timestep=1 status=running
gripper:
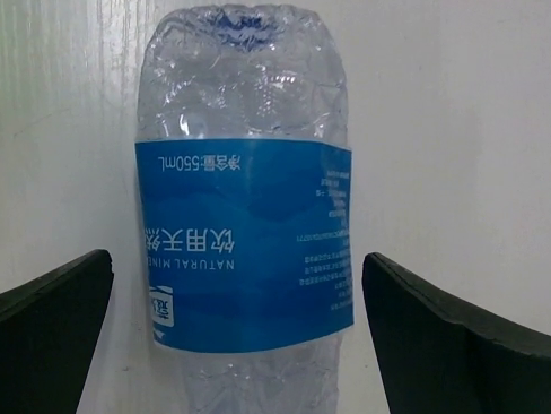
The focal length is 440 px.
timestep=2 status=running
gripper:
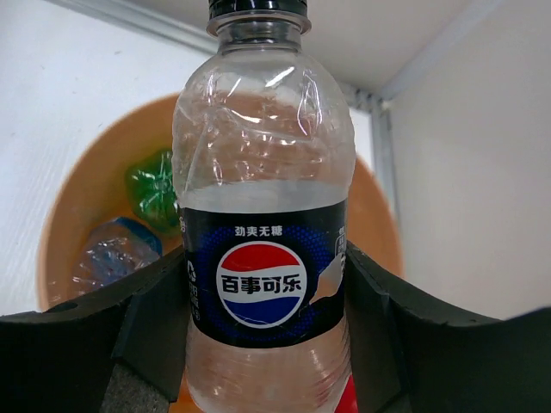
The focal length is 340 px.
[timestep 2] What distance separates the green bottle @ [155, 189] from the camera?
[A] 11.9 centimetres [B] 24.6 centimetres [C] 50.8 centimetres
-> B
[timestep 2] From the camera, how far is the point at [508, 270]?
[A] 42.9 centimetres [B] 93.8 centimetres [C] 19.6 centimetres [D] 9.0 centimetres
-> A
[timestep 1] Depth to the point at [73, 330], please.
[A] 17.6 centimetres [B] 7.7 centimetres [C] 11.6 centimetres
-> C
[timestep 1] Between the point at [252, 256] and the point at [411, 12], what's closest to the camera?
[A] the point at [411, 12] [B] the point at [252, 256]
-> B
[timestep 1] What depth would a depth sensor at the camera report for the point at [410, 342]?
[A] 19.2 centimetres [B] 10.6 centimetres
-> B
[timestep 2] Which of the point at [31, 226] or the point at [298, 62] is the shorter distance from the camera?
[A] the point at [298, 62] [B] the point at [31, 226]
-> A
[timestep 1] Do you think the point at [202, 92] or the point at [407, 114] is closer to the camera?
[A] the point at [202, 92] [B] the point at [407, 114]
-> A
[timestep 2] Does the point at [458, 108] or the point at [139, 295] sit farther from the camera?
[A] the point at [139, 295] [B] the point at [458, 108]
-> B
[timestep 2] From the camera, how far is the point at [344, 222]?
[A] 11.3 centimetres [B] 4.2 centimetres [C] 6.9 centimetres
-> A
